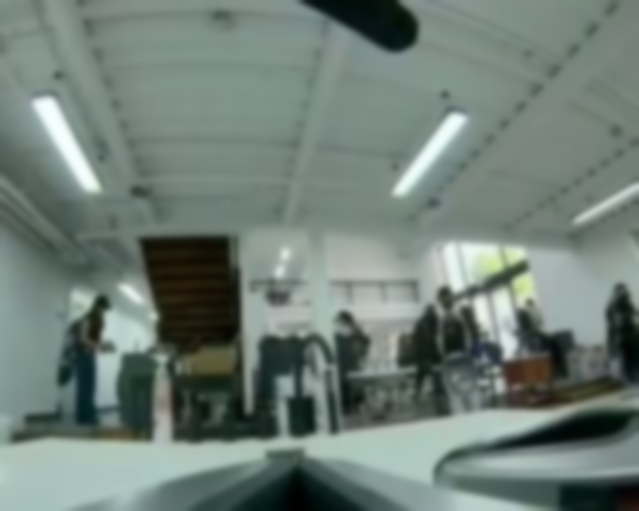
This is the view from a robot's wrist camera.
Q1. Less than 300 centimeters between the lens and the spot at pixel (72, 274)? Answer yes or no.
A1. No

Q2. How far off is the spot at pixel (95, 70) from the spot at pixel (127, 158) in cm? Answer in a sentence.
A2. It's about 97 centimeters.

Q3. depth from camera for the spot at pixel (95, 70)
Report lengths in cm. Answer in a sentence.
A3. Its depth is about 186 centimeters.

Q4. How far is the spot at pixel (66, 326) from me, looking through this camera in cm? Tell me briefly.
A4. 377 centimeters from the camera.

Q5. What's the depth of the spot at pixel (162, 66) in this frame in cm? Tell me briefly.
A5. Approximately 205 centimeters.

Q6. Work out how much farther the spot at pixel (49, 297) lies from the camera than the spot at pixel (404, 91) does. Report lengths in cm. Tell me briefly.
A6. Around 88 centimeters deeper.

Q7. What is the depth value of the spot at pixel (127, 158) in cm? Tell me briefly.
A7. Around 270 centimeters.

